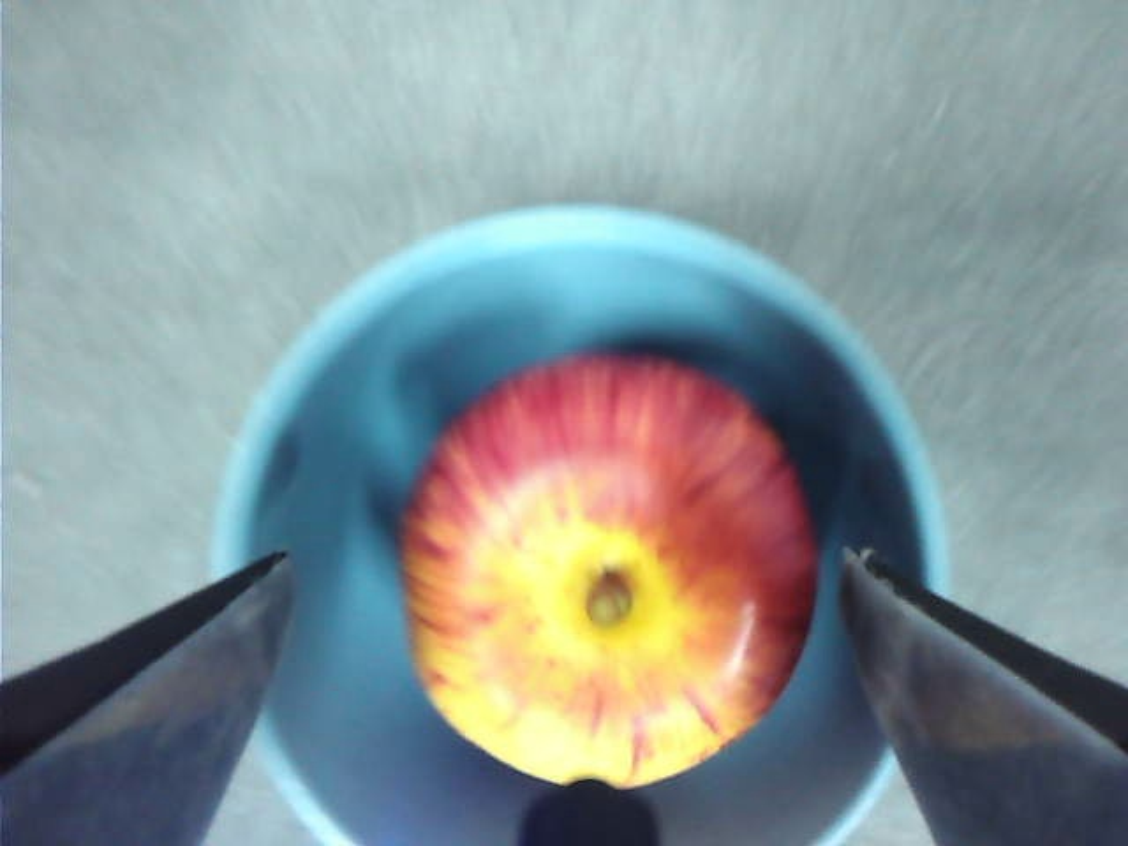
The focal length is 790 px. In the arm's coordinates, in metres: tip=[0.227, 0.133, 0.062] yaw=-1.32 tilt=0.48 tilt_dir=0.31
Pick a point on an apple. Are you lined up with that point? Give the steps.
Apple: at (608, 568)
Going straight down, the gripper lands at: (577, 573)
Error right in the picture ~ 0.006 m
Error up in the picture ~ 0.002 m
Picture right, in the arm's axes = (cos(yaw), sin(yaw)) = (cos(-1.32), sin(-1.32)) = (0.248, -0.969)
Picture up, in the arm's axes = (-sin(yaw), cos(yaw)) = (0.969, 0.248)
Move = error right * picture right + error up * picture up = 0.006 * (0.248, -0.969) + 0.002 * (0.969, 0.248) = (0.003, -0.005) m
Goal = tip + move = (0.227, 0.133) + (0.003, -0.005) = (0.230, 0.128) m
Length of the move = sqrt(0.003**2 + (-0.005)**2) = 0.006 m
Lined up (within 0.02 m)? 0.006 < 0.02, so yes
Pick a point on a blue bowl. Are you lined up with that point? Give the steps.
Blue bowl: at (335, 371)
Going straight down, the gripper lands at: (577, 573)
Error right in the picture ~ -0.044 m
Error up in the picture ~ 0.035 m
Picture right, in the arm's axes = (cos(yaw), sin(yaw)) = (cos(-1.32), sin(-1.32)) = (0.248, -0.969)
Picture up, in the arm's axes = (-sin(yaw), cos(yaw)) = (0.969, 0.248)
Move = error right * picture right + error up * picture up = -0.044 * (0.248, -0.969) + 0.035 * (0.969, 0.248) = (0.023, 0.051) m
Goal = tip + move = (0.227, 0.133) + (0.023, 0.051) = (0.250, 0.184) m
Length of the move = sqrt(0.023**2 + 0.051**2) = 0.056 m
Lined up (within 0.02 m)? 0.056 >= 0.02, so no
